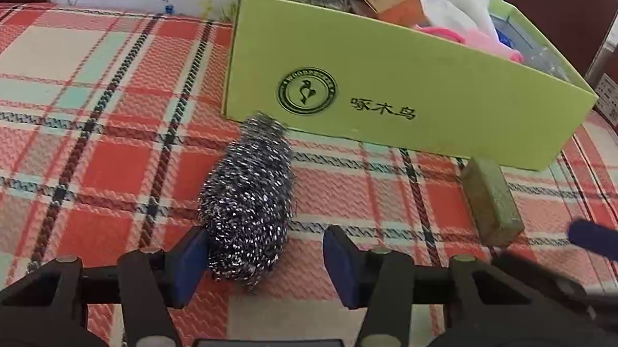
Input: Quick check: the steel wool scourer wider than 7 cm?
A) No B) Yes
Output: A) No
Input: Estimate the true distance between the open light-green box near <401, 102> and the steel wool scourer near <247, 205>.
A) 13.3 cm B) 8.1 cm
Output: A) 13.3 cm
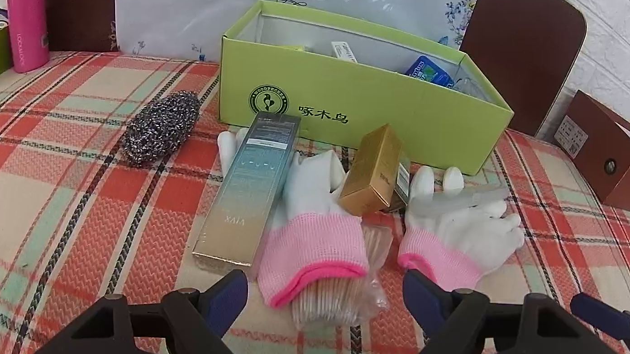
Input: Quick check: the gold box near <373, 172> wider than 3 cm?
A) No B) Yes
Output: B) Yes
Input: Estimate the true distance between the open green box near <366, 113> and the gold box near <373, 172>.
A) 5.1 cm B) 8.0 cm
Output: B) 8.0 cm
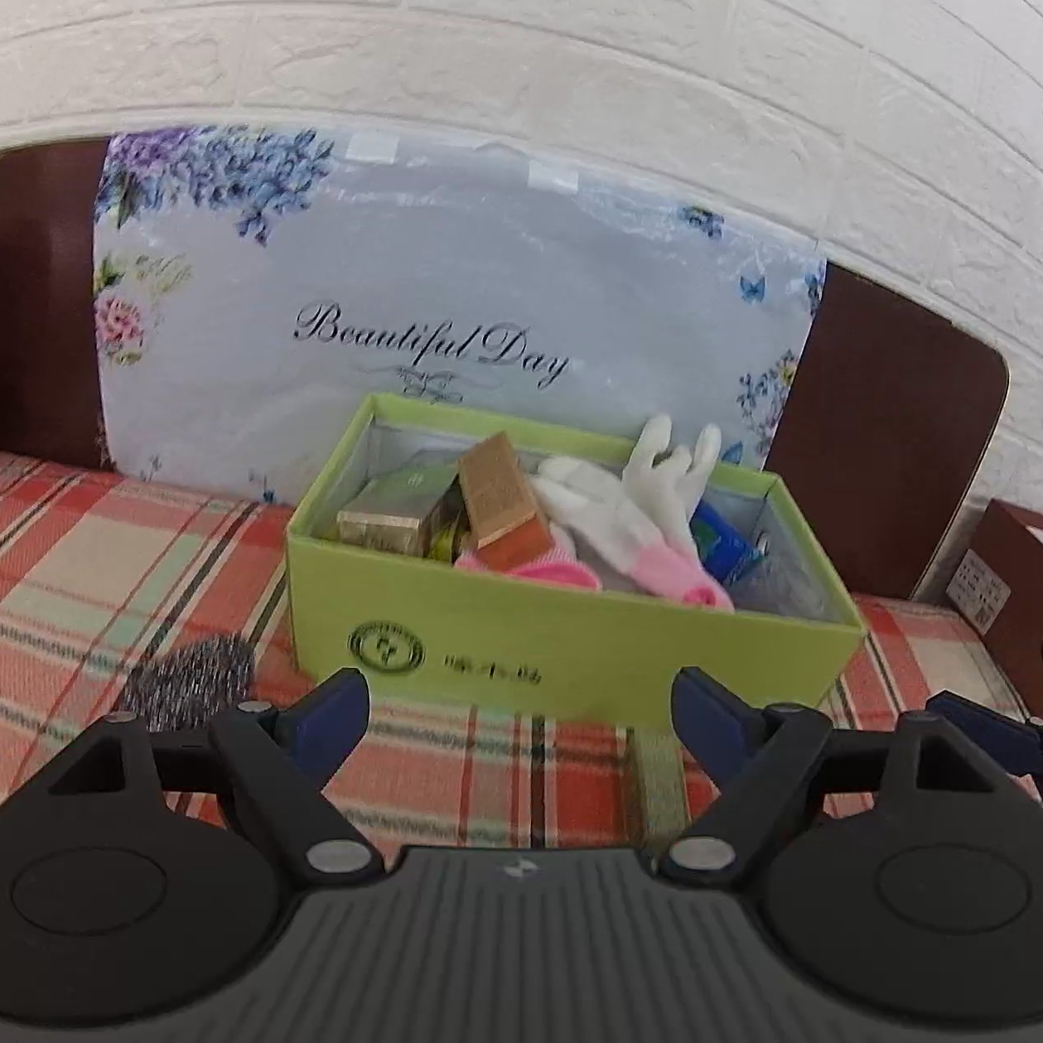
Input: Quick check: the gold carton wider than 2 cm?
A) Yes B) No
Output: A) Yes
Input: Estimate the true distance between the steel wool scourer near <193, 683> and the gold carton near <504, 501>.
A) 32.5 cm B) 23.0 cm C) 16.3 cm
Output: C) 16.3 cm
